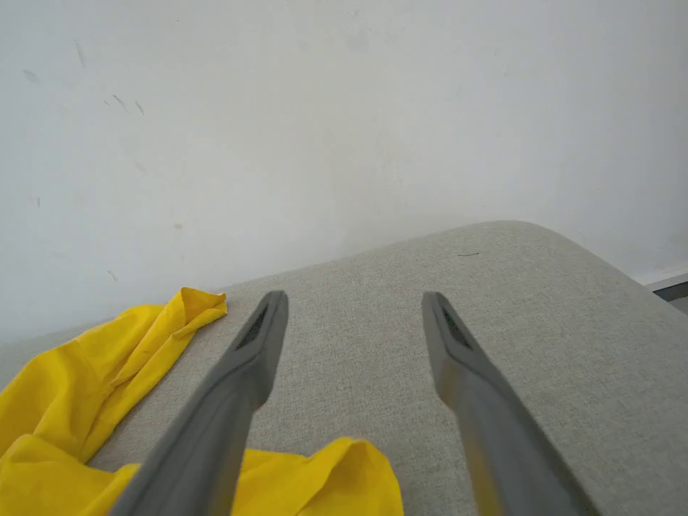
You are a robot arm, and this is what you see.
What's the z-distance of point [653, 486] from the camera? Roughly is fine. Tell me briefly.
Point [653, 486] sits 15 centimeters from the camera.
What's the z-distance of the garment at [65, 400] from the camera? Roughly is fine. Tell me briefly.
The garment at [65, 400] sits 23 centimeters from the camera.
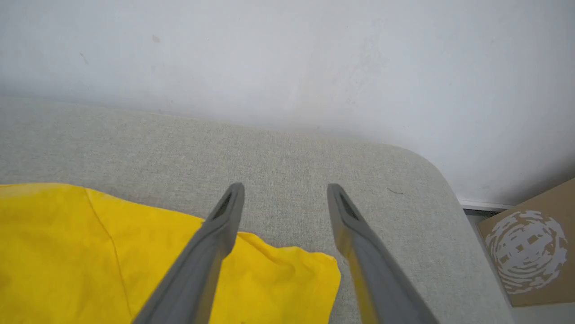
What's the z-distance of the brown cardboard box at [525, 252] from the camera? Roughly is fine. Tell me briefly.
The brown cardboard box at [525, 252] sits 52 centimeters from the camera.
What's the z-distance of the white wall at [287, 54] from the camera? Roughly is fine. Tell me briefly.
The white wall at [287, 54] sits 32 centimeters from the camera.
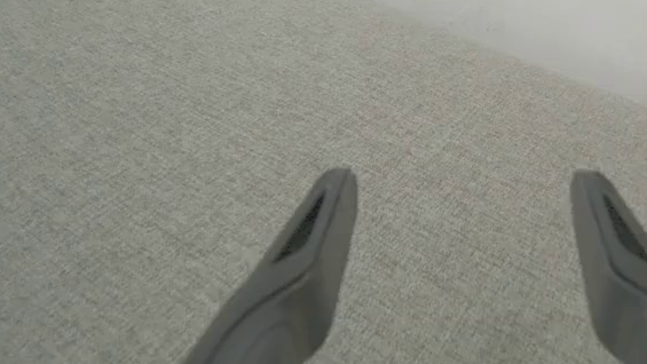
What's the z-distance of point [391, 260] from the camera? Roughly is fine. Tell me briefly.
Point [391, 260] sits 17 centimeters from the camera.
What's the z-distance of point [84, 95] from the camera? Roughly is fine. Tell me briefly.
Point [84, 95] sits 23 centimeters from the camera.
